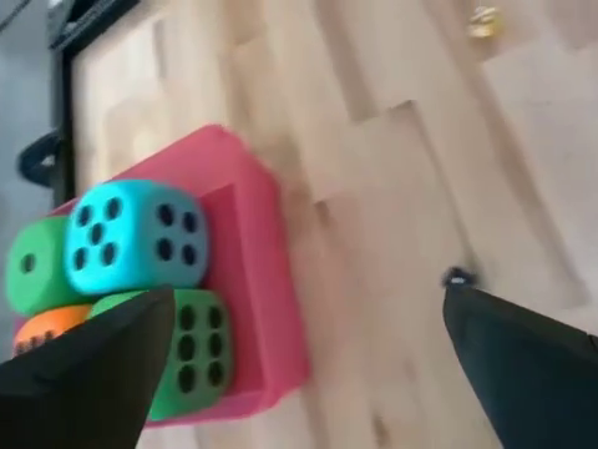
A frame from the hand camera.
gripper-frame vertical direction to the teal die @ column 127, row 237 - down
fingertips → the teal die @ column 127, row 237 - 7.8 inches
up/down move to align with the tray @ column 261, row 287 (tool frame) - down: 2.3 inches
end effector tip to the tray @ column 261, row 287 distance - 5.2 inches
